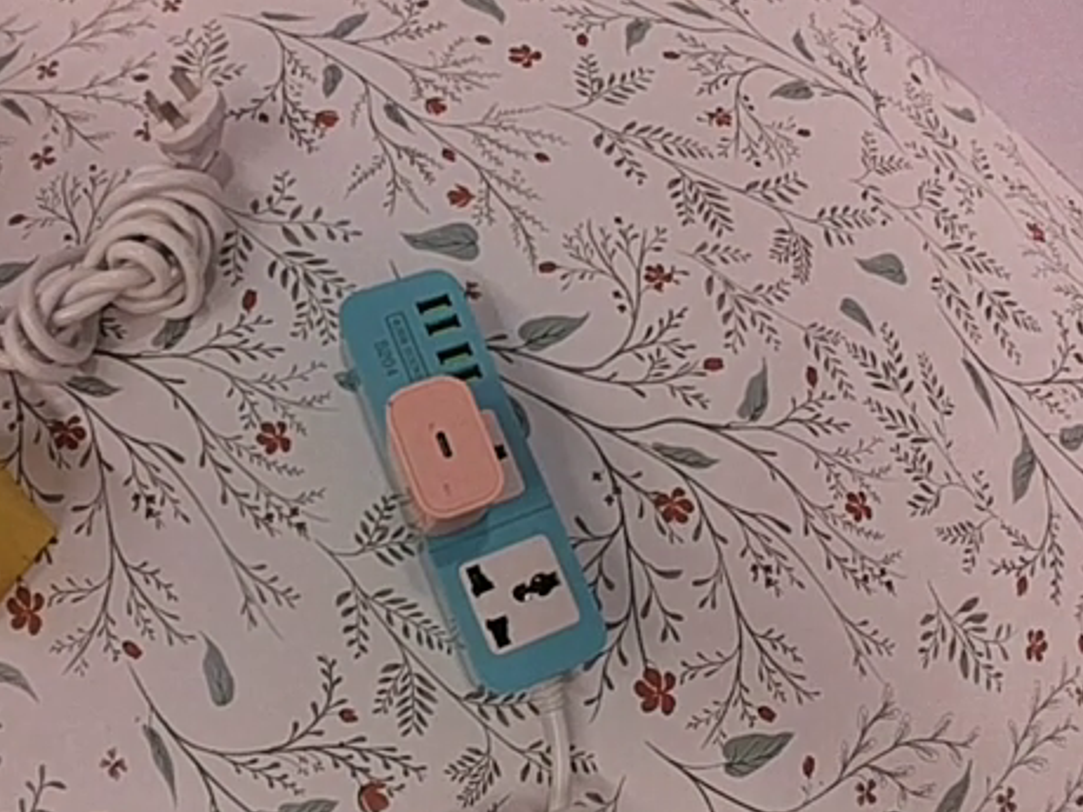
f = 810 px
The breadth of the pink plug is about 3 centimetres.
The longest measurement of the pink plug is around 4 centimetres.
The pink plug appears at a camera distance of 24 centimetres.
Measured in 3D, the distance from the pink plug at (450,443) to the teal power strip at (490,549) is 5 centimetres.
